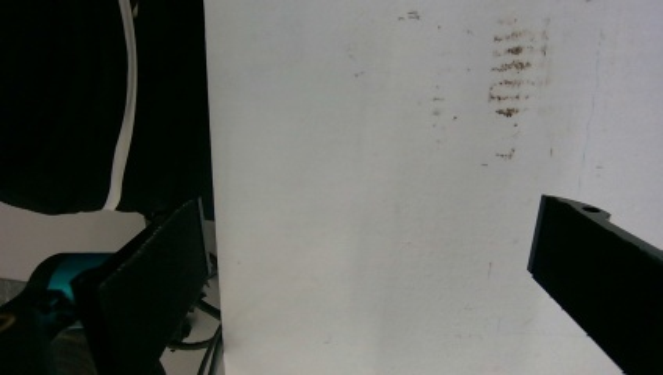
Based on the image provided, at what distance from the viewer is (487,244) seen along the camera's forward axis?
279 millimetres

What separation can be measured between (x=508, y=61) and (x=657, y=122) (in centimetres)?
11.9

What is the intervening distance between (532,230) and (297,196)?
0.634 feet

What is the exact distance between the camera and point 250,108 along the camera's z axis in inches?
10.83

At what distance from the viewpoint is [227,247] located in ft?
0.981

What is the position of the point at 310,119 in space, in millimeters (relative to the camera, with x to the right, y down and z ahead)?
(-17, -54, 273)

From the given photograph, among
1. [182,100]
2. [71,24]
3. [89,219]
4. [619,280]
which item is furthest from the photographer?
[89,219]

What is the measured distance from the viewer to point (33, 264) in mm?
1079

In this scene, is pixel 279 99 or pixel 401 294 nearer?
pixel 279 99

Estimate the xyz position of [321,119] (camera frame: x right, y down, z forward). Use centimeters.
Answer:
(-0.8, -5.4, 27.2)

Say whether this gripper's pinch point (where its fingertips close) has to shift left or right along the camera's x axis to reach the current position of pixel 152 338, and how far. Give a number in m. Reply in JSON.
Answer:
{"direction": "left", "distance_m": 0.048}

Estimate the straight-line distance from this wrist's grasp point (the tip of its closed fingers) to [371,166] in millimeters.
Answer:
166

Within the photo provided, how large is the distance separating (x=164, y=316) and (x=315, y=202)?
208 millimetres

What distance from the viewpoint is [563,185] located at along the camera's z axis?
0.871 ft

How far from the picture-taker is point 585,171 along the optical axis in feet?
0.860

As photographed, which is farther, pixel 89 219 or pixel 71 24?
pixel 89 219

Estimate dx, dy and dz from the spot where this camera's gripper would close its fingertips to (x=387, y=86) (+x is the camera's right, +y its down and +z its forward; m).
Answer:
(0.034, -0.084, 0.151)

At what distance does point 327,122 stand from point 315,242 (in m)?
0.102

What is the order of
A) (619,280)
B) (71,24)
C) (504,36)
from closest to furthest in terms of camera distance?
1. (619,280)
2. (504,36)
3. (71,24)

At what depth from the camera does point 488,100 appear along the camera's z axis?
0.849ft

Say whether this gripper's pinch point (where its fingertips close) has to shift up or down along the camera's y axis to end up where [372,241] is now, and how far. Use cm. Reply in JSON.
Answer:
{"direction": "down", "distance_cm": 3.9}

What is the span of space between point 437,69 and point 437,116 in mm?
35

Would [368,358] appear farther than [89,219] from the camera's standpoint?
No

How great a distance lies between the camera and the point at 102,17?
1.099 feet

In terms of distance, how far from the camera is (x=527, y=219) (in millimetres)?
273

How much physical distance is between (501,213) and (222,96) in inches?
9.62

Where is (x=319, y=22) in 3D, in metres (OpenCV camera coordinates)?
(-0.009, -0.126, 0.259)
